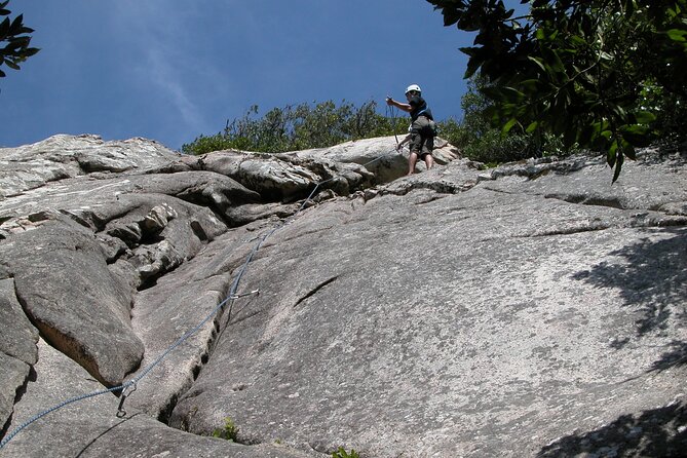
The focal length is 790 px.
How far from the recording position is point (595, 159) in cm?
1174

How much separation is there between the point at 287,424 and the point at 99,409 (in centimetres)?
200

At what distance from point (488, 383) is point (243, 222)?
9425 mm

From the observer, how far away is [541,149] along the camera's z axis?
17.5 meters

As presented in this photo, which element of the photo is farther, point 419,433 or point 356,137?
point 356,137

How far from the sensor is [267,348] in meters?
8.95

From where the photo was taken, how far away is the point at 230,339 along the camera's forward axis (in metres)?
9.63

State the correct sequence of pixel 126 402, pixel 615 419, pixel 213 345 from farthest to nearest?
pixel 213 345 → pixel 126 402 → pixel 615 419

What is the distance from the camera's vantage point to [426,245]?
10117 millimetres

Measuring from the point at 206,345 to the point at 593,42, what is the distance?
622 cm

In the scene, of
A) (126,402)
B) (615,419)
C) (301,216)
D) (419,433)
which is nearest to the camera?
(615,419)

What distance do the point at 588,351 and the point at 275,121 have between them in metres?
25.6

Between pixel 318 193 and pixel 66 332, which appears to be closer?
pixel 66 332

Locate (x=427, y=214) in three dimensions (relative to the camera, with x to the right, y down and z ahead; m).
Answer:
(1.25, -0.22, 11.73)

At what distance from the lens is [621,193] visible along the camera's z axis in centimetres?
1013

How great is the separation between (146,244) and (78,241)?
2258 mm

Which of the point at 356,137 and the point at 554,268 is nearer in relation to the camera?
the point at 554,268

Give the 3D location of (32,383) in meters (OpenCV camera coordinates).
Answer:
(-3.09, 1.54, 7.85)

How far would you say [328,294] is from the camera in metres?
9.59

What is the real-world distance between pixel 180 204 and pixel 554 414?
402 inches

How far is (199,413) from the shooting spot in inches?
311

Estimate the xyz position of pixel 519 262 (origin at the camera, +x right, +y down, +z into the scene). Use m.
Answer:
(1.97, 0.37, 8.85)

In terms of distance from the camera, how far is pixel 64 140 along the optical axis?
1823cm
